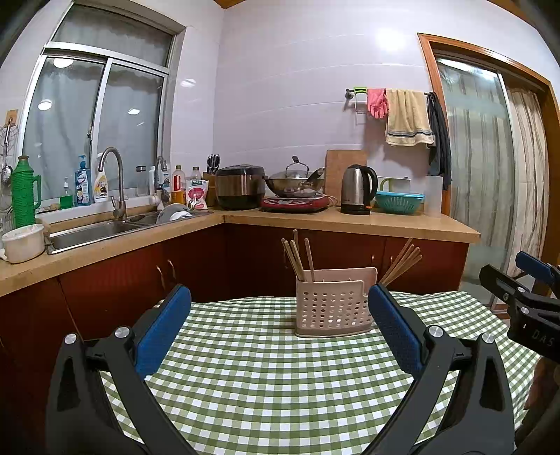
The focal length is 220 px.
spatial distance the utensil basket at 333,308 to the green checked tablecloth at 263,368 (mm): 187
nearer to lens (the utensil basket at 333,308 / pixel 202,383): pixel 202,383
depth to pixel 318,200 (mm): 1034
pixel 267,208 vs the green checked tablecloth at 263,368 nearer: green checked tablecloth at 263,368
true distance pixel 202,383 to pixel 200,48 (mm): 2116
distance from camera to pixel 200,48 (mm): 1272
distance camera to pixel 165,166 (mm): 1005
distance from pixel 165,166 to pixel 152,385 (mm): 1038
